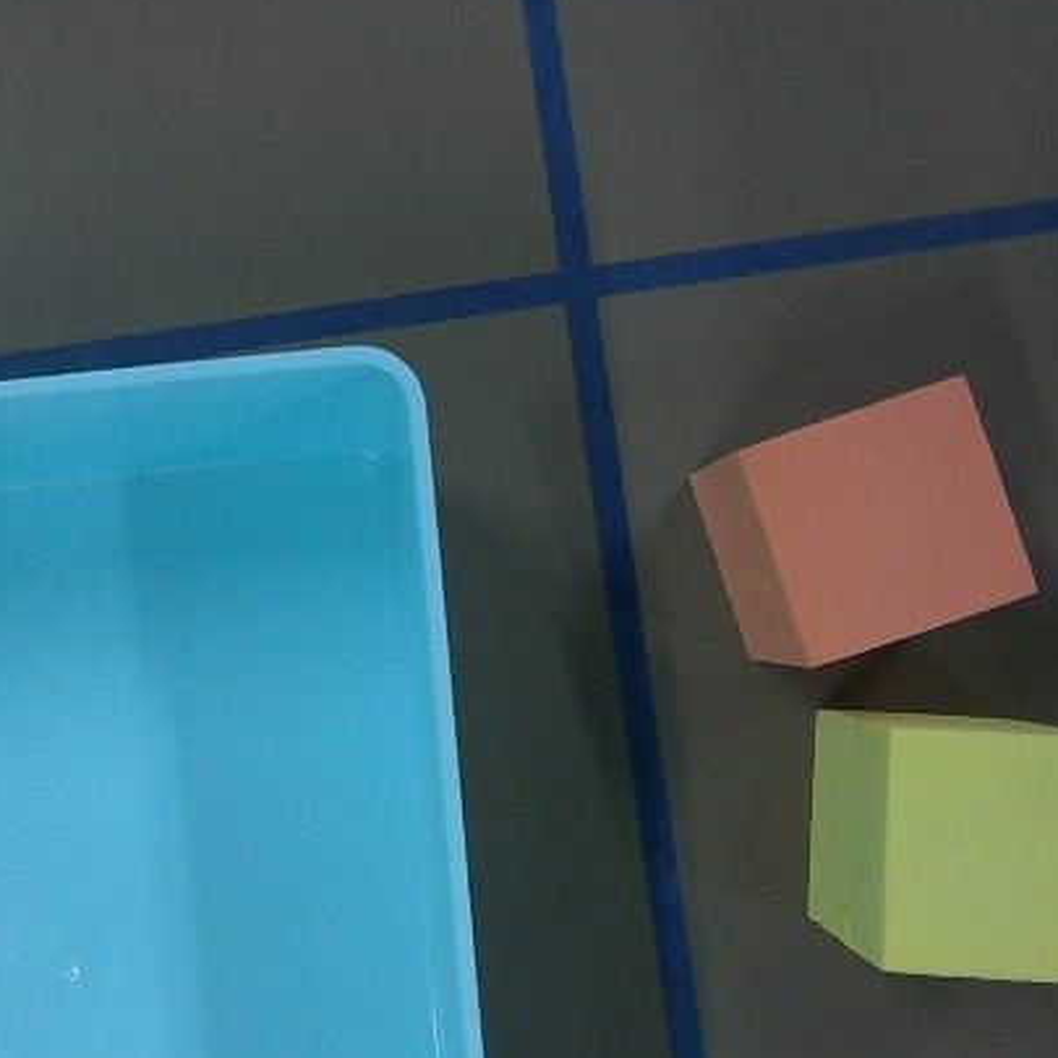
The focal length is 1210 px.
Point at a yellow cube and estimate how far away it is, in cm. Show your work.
Pixel: (967, 845)
Edge pixels: (957, 977), (972, 718)
Size in pixels = sqrt((972 - 957)**2 + (977 - 718)**2) = 259 px
Real size ~ 6.7 cm
Depth = focal length * real size / size in pixels = 1210 * 6.7 / 259 = 31.3 cm
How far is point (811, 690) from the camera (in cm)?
37.3
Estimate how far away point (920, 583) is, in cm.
31.6
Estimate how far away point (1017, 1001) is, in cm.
37.0
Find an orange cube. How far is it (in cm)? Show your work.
Pixel: (863, 523)
Edge pixels: (723, 576), (1000, 483)
Size in pixels = sqrt((1000 - 723)**2 + (576 - 483)**2) = 292 px
Real size ~ 7.8 cm
Depth = focal length * real size / size in pixels = 1210 * 7.8 / 292 = 32.3 cm
